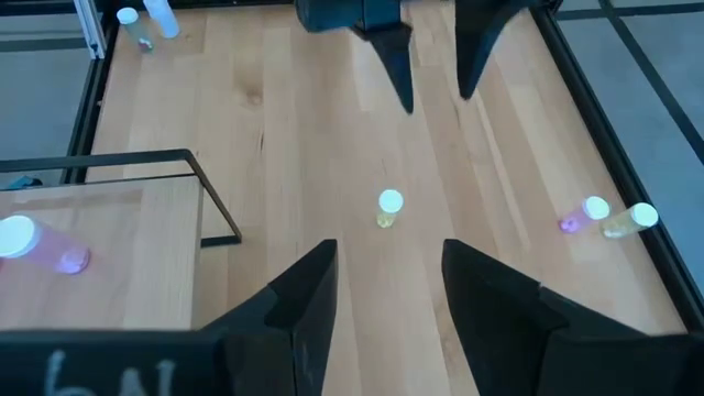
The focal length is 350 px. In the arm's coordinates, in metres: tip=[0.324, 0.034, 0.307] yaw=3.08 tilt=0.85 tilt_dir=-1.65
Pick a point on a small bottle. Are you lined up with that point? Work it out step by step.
Small bottle: at (33, 242)
Spot straight below the gripper: (353, 344)
Offset right in the image ≈ -0.210 m
Offset up in the image ≈ 0.041 m
Image right, in the arm's axes = (cos(yaw), sin(yaw)) = (cos(3.08), sin(3.08)) = (-0.998, 0.062)
Image up, in the arm's axes = (-sin(yaw), cos(yaw)) = (-0.062, -0.998)
Move = offset right × image right + offset up × image up = -0.210 × (-0.998, 0.062) + 0.041 × (-0.062, -0.998) = (0.207, -0.054) m
Target = tip + move = (0.324, 0.034) + (0.207, -0.054) = (0.531, -0.020) m
Distance to move = √(0.207² + (-0.054)²) = 0.214 m
Lined up (within 0.02 m)? 0.214 ≥ 0.02, so no
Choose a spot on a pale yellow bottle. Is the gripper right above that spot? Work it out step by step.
Pale yellow bottle: at (389, 198)
Spot straight below the gripper: (353, 344)
Offset right in the image ≈ 0.039 m
Offset up in the image ≈ 0.149 m
Image right, in the arm's axes = (cos(yaw), sin(yaw)) = (cos(3.08), sin(3.08)) = (-0.998, 0.062)
Image up, in the arm's axes = (-sin(yaw), cos(yaw)) = (-0.062, -0.998)
Move = offset right × image right + offset up × image up = 0.039 × (-0.998, 0.062) + 0.149 × (-0.062, -0.998) = (-0.048, -0.146) m
Target = tip + move = (0.324, 0.034) + (-0.048, -0.146) = (0.276, -0.112) m
Distance to move = √((-0.048)² + (-0.146)²) = 0.154 m
Lined up (within 0.02 m)? 0.154 ≥ 0.02, so no
